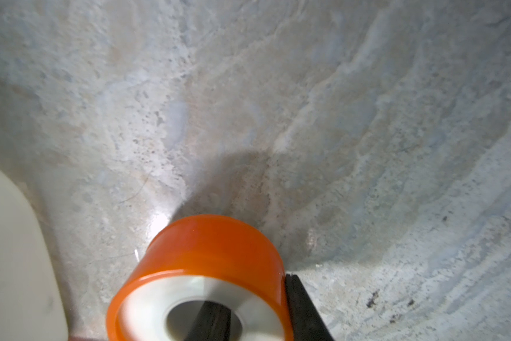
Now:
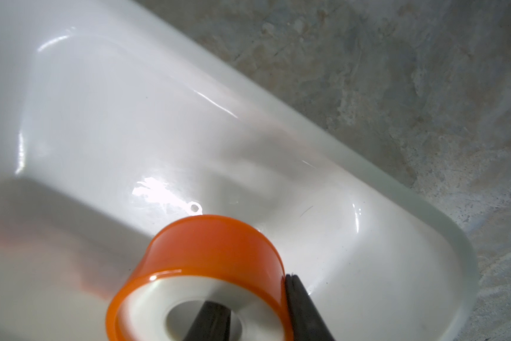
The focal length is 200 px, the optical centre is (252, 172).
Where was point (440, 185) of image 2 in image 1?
[79, 82]
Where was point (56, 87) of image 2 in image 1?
out of view
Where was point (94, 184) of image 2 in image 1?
out of view
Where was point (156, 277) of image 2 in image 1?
moved
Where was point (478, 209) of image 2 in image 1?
[174, 88]
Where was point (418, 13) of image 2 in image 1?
out of view
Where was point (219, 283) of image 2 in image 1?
moved
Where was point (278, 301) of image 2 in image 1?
on the gripper
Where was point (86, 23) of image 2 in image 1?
out of view
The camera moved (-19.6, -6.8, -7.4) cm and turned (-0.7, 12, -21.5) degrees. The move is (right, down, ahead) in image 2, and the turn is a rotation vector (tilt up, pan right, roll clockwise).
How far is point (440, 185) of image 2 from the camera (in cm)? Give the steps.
In image 1: (79, 82)
Lens distortion: small, but non-square pixels can throw off triangulation
Estimated depth ≈ 13.8 cm
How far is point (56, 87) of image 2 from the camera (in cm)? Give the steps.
In image 1: out of view, so can't triangulate
Estimated depth ≈ 10.9 cm
